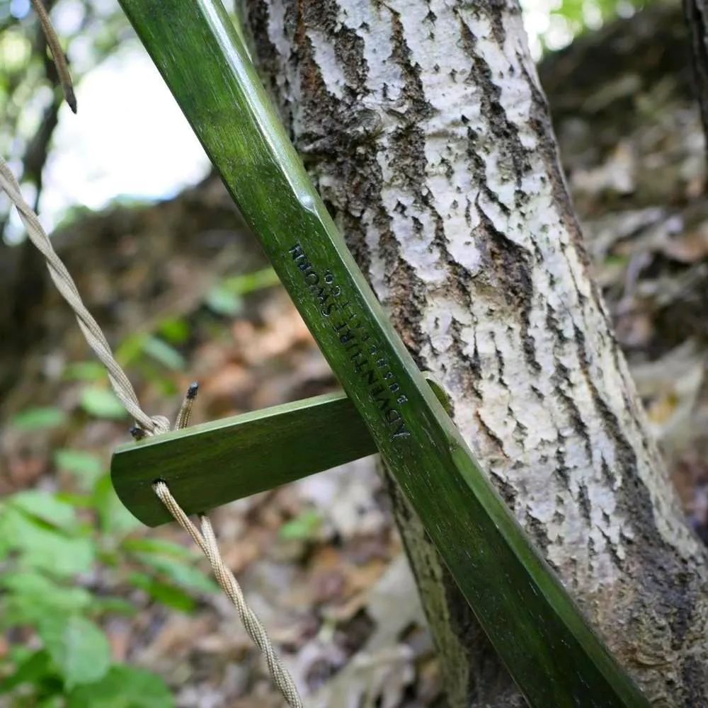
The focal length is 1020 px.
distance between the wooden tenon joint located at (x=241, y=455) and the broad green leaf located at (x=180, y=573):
23.4 centimeters
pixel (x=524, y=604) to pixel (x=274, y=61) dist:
21.7 centimeters
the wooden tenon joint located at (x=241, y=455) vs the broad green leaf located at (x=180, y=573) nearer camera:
the wooden tenon joint
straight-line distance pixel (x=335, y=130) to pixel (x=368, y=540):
37.7 centimeters
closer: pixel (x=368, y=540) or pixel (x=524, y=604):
pixel (x=524, y=604)
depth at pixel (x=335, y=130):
36.9 centimeters
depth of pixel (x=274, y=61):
38.5 centimeters
